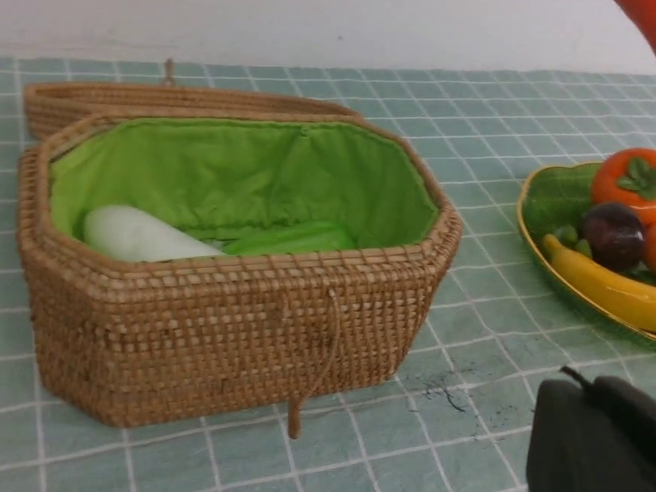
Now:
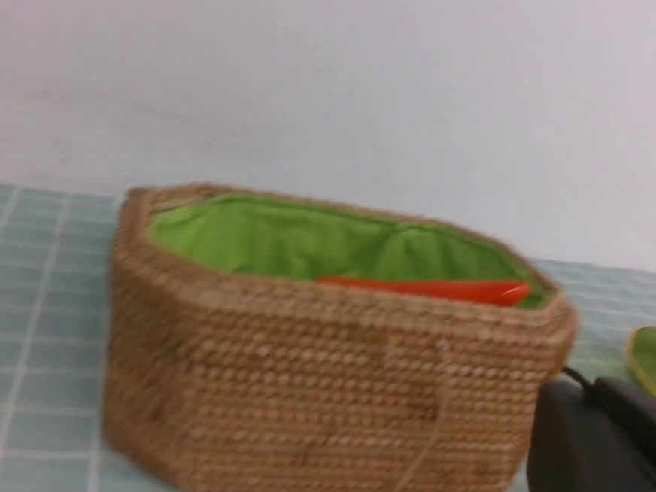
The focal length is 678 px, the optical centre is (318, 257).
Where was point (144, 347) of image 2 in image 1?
[65, 322]
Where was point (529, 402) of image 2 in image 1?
[413, 317]
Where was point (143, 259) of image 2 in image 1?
[47, 250]
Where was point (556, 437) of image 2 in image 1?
on the gripper
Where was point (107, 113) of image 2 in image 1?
out of view
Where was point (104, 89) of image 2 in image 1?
out of view
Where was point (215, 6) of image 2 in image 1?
out of view
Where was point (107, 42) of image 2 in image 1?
out of view
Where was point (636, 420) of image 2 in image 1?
on the gripper
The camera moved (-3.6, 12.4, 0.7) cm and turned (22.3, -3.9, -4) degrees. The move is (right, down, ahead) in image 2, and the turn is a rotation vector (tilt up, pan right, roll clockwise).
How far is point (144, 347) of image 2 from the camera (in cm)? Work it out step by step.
In image 1: (65, 322)
Lens distortion: small
Without the rotation = (65, 322) rotated by (-22.3, 3.9, 4) degrees = (77, 589)
Parallax in y = 589 - 347 = 242 px
Pixels from centre = 589 - 257 = 332 px
Depth = (focal length * move down - pixels from centre * move ahead) / parallax = (678 * 12.4 - 332 * 0.7) / 242 = (8407.2 - 232.4) / 242 = 8174.8 / 242 = 33.8 cm
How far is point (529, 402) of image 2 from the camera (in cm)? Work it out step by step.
In image 1: (413, 317)
Lens distortion: small
Without the rotation = (413, 317) rotated by (-22.3, 3.9, 4) degrees = (461, 620)
Parallax in y = 620 - 402 = 218 px
Pixels from centre = 620 - 257 = 363 px
Depth = (focal length * move down - pixels from centre * move ahead) / parallax = (678 * 12.4 - 363 * 0.7) / 218 = (8407.2 - 254.1) / 218 = 8153.1 / 218 = 37.4 cm
